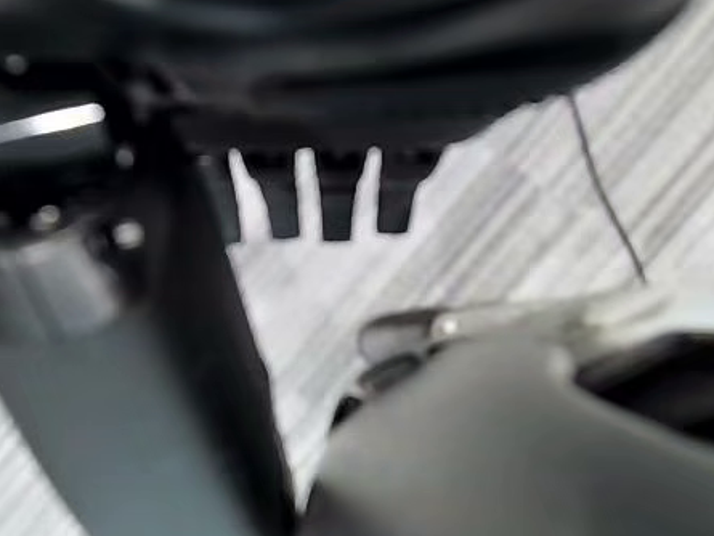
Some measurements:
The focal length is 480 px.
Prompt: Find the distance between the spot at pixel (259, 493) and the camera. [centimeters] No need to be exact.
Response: about 10 centimeters

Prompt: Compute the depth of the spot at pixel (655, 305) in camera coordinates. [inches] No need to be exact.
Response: about 6 inches

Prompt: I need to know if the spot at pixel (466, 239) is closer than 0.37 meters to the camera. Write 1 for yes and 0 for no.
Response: 0

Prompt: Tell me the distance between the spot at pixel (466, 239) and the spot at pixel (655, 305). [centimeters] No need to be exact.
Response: about 53 centimeters

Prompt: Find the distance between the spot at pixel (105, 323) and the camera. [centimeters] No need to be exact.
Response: about 6 centimeters

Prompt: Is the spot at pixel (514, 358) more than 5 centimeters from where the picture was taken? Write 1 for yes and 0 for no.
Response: 1

